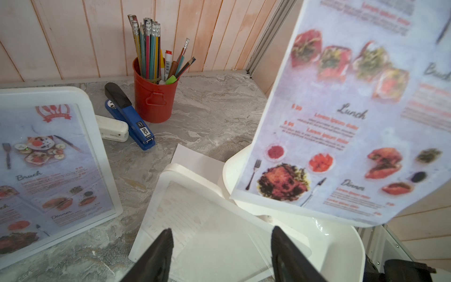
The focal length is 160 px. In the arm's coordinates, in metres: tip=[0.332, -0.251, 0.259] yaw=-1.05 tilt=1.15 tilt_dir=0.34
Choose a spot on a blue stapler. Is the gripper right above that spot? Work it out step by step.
Blue stapler: pixel (119, 107)
Going straight down, the gripper lands at: (179, 254)
Error right in the image ≈ -0.154 m
Error up in the image ≈ 0.237 m
Image right, in the arm's axes = (cos(yaw), sin(yaw)) = (cos(-1.05), sin(-1.05)) = (0.498, -0.867)
Image up, in the arm's axes = (-sin(yaw), cos(yaw)) = (0.867, 0.498)
Move = error right × image right + error up × image up = -0.154 × (0.498, -0.867) + 0.237 × (0.867, 0.498) = (0.129, 0.252) m
Goal = tip + move = (0.332, -0.251) + (0.129, 0.252) = (0.461, 0.001) m
Length of the move = √(0.129² + 0.252²) = 0.283 m
Lined up (within 0.02 m)? 0.283 ≥ 0.02, so no
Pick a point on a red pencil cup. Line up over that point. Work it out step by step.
Red pencil cup: pixel (154, 96)
Going straight down, the gripper lands at: (179, 254)
Error right in the image ≈ -0.093 m
Error up in the image ≈ 0.258 m
Image right, in the arm's axes = (cos(yaw), sin(yaw)) = (cos(-1.05), sin(-1.05)) = (0.498, -0.867)
Image up, in the arm's axes = (-sin(yaw), cos(yaw)) = (0.867, 0.498)
Move = error right × image right + error up × image up = -0.093 × (0.498, -0.867) + 0.258 × (0.867, 0.498) = (0.177, 0.209) m
Goal = tip + move = (0.332, -0.251) + (0.177, 0.209) = (0.509, -0.042) m
Length of the move = √(0.177² + 0.209²) = 0.274 m
Lined up before moving (within 0.02 m)? 0.274 ≥ 0.02, so no
